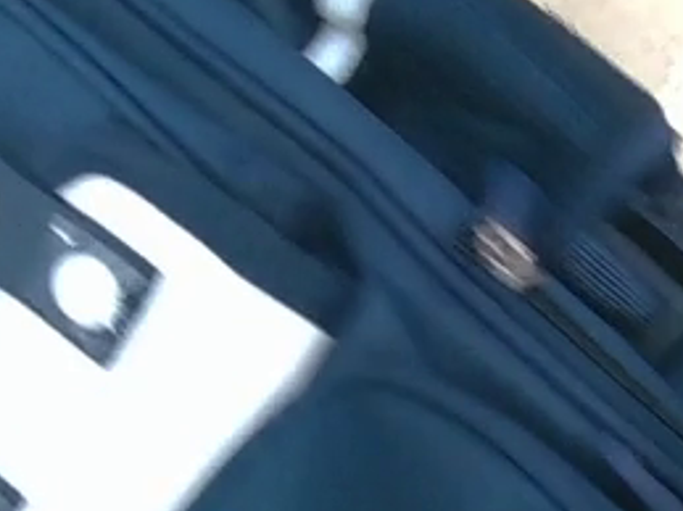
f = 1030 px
[INFO] real distance the spot at pixel (135, 35) to the spot at pixel (138, 262) (m): 0.045
[INFO] the spot at pixel (104, 367) → the spot at pixel (112, 130) length (m): 0.045
[INFO] the spot at pixel (96, 64) z distance from camera (m): 0.209
[INFO] camera range to the spot at pixel (135, 35) (m): 0.211
[INFO] the spot at pixel (104, 367) depth from viewpoint (m): 0.199
[INFO] the spot at pixel (138, 262) camera depth (m): 0.197
[INFO] estimated depth of the spot at pixel (112, 130) (m): 0.206
